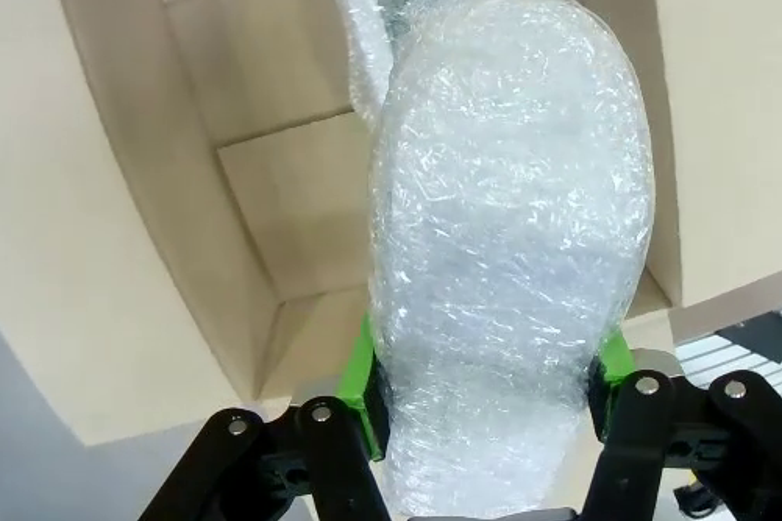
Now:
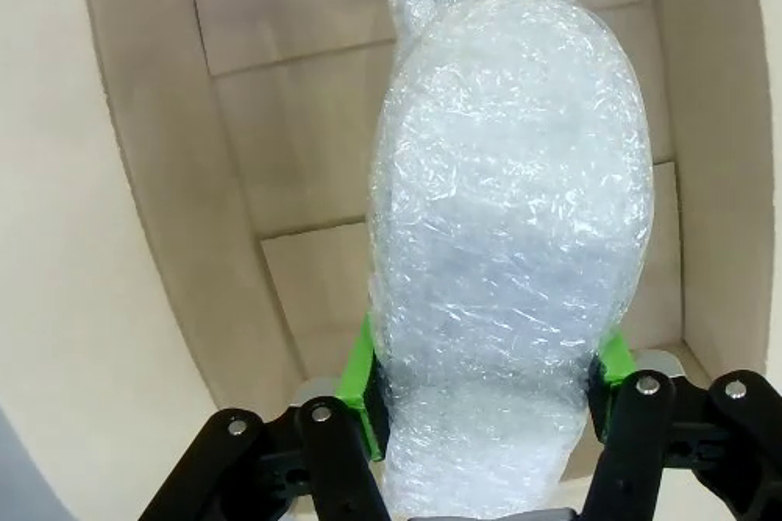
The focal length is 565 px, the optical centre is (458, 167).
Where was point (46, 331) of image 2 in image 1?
[27, 242]
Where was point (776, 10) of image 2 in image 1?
out of view
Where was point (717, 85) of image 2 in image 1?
out of view
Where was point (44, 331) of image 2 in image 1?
[26, 242]
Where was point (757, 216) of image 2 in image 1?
[655, 92]
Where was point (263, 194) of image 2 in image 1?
[214, 106]
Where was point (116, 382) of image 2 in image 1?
[91, 282]
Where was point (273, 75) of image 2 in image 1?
out of view
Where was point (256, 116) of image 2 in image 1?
[204, 35]
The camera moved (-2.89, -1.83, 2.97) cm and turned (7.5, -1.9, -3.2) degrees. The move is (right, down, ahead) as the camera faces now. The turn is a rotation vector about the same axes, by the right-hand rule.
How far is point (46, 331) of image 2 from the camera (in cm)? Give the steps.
Match in image 1: (27, 242)
Lens distortion: too large to triangulate
Depth ≈ 20.0 cm
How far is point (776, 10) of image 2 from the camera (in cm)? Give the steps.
Match in image 1: out of view, so can't triangulate
Depth ≈ 18.7 cm
